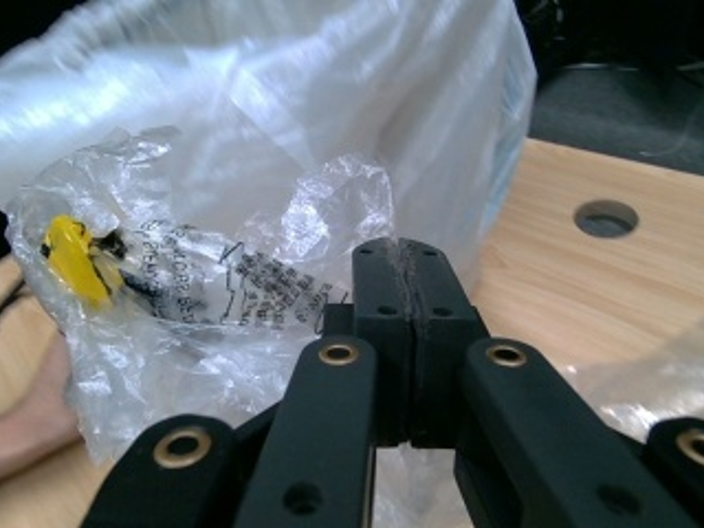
In the comparison between pixel column 456, row 423 and pixel column 425, row 38, the closer to the camera is pixel column 456, row 423.
In the comparison between pixel column 509, row 306 and pixel column 23, row 51, the closer to the camera is pixel column 23, row 51.
In the comparison between pixel column 557, row 454 and pixel column 49, row 42, the closer to the camera is pixel column 557, row 454.
The direct distance between pixel column 23, row 51 and pixel column 49, row 42 works out to 13 millimeters.
Measured in 3D, the distance from pixel column 412, row 324 to pixel column 456, row 423 is 19 millimeters.
The straight-line distance between pixel column 509, row 306 and pixel column 425, row 38 is 228 millimeters.
